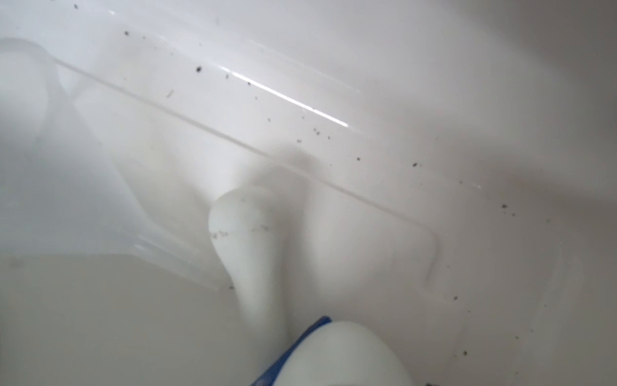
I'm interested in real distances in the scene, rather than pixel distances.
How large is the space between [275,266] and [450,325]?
0.225 ft

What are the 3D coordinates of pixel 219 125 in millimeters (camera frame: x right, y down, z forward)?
(-30, -22, 122)

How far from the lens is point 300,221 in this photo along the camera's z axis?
0.121 m

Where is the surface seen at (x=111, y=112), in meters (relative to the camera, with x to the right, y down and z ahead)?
(-0.068, -0.026, 0.127)

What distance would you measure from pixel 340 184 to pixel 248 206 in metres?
0.033

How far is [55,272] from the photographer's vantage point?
0.428 feet

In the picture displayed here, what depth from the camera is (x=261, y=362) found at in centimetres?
12.4

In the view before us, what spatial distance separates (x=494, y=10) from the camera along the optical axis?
111mm

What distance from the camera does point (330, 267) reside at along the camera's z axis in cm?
12.0

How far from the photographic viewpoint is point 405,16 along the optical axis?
113 mm

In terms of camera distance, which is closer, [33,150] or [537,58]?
[537,58]

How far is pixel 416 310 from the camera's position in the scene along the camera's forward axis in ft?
0.379

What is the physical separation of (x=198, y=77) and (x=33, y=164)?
67 mm

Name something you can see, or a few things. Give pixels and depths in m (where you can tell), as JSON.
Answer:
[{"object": "pestle", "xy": [247, 249], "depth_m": 0.120}, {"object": "tweezers", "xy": [303, 340]}]

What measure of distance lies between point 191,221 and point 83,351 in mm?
63

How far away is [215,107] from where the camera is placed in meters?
0.122
